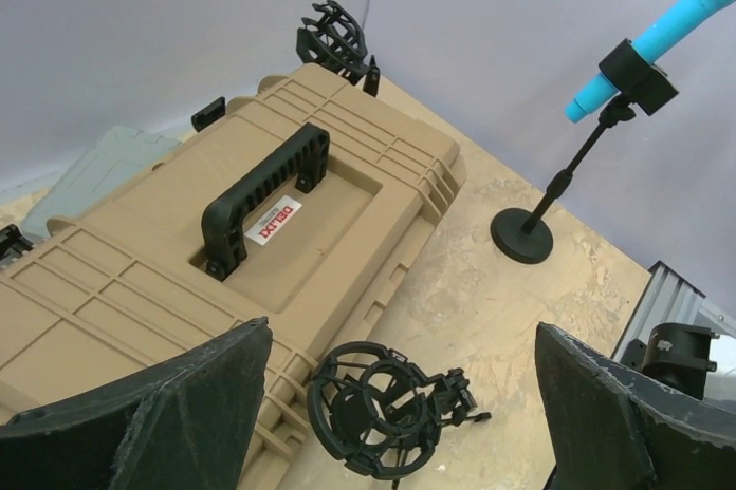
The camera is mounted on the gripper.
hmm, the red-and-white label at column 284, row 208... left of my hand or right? To center on the red-and-white label at column 284, row 208, the arm must translate left.
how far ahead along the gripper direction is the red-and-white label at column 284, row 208 Counting only the direction the gripper points, the red-and-white label at column 284, row 208 is ahead of the jaw tips by 23 cm.
